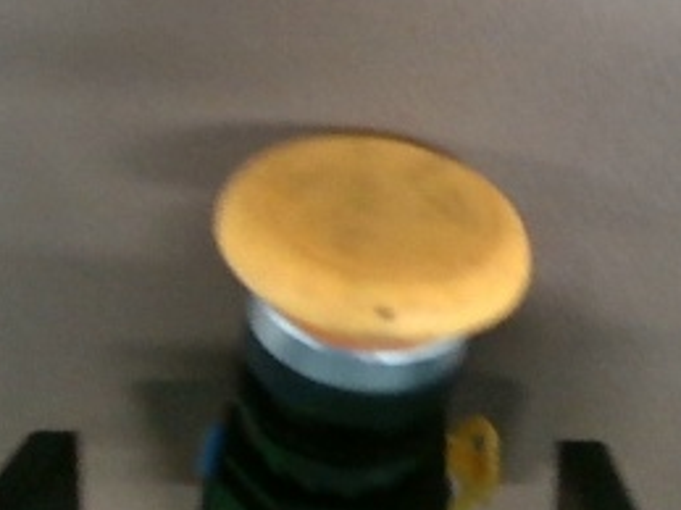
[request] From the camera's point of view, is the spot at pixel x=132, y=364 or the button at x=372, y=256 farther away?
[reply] spot at pixel x=132, y=364
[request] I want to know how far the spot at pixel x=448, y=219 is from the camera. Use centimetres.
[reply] 12.6
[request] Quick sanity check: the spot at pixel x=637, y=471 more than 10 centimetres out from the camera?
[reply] Yes.
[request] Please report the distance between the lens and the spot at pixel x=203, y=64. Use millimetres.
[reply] 135
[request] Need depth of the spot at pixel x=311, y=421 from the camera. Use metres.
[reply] 0.132
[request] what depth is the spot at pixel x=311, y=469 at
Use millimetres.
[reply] 133
